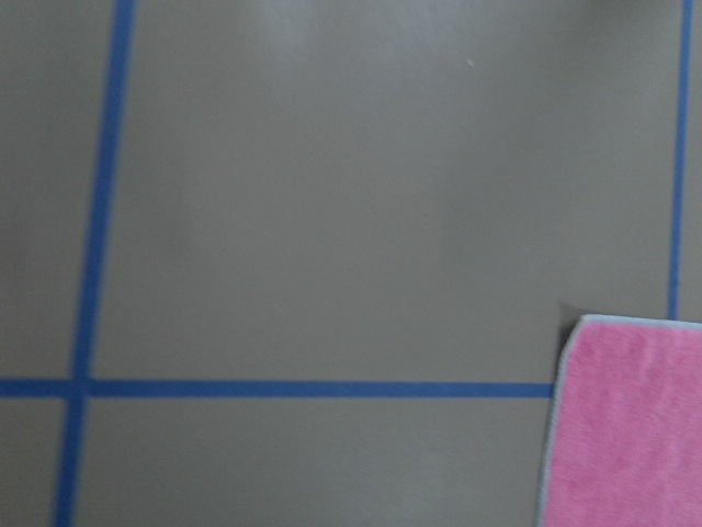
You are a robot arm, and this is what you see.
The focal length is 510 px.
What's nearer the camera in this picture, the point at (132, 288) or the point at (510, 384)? the point at (132, 288)
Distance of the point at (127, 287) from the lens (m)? 0.267 m
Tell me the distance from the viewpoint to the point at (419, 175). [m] 0.320 m
